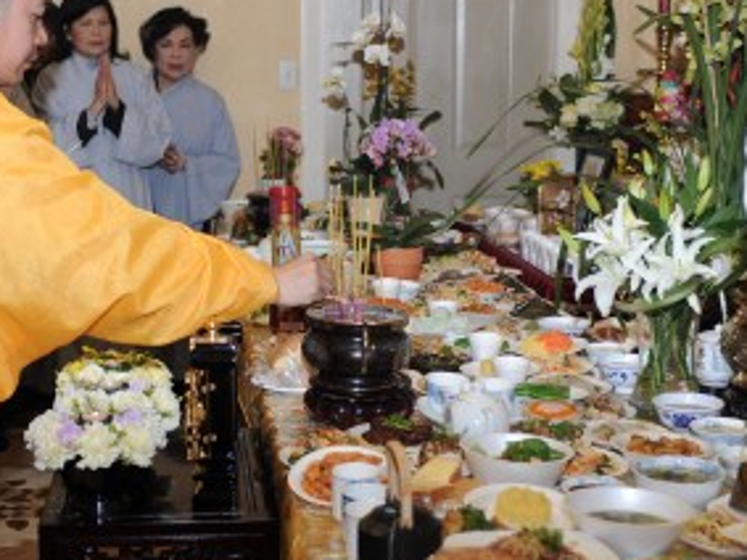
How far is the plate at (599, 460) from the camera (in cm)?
199.3
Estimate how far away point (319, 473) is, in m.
1.968
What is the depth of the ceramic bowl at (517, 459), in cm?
196.4
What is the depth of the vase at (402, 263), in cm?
363.3
